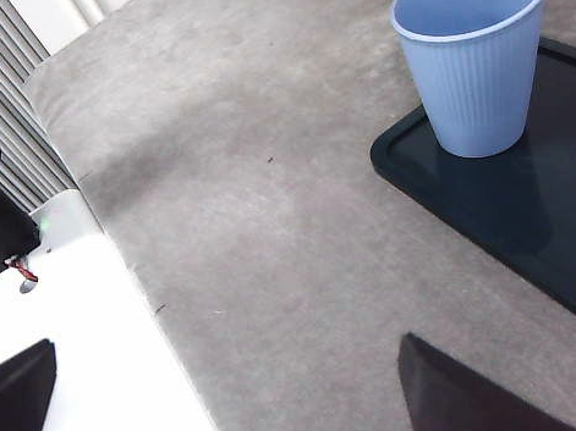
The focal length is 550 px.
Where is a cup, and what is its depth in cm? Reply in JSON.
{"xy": [466, 16], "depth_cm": 35.2}
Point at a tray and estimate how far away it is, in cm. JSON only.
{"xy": [531, 204], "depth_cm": 33.4}
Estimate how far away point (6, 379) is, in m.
0.100
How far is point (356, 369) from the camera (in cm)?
31.9
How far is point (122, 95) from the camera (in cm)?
64.5
